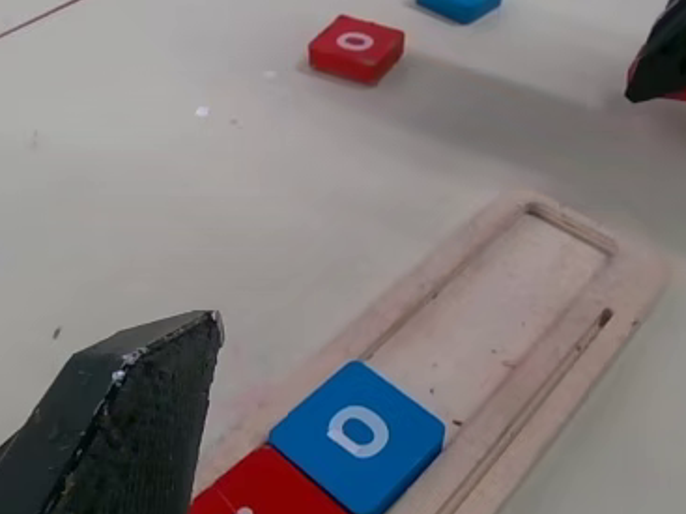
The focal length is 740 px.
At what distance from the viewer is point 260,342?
186 millimetres

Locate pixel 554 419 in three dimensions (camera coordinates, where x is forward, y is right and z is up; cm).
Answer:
(17.2, 5.1, -3.9)

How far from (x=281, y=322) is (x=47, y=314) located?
58mm

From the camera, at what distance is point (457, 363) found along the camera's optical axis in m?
0.18

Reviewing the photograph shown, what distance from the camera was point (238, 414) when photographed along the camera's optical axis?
0.563ft

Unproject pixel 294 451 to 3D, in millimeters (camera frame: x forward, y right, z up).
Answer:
(161, -11, -43)

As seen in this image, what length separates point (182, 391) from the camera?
3.51 inches

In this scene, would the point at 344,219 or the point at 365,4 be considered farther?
the point at 365,4

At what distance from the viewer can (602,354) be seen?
0.612 ft

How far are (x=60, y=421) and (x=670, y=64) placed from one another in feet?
0.78

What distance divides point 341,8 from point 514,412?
20.4 cm

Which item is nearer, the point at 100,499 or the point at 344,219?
the point at 100,499

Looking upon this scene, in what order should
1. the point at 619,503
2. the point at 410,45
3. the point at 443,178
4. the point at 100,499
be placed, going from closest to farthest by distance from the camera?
the point at 100,499 → the point at 619,503 → the point at 443,178 → the point at 410,45

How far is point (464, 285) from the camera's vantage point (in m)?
0.20

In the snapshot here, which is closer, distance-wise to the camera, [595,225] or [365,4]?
[595,225]

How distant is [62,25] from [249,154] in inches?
4.21

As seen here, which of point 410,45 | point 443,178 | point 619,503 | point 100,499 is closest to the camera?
point 100,499

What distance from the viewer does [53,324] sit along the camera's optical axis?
0.19 metres

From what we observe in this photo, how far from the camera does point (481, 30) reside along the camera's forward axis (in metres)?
0.31

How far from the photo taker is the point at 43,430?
0.224 feet

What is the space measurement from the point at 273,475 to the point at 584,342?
0.09 m

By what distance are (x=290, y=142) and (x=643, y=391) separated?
13.5 centimetres

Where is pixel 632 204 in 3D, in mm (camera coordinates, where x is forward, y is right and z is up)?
(231, 94, 17)
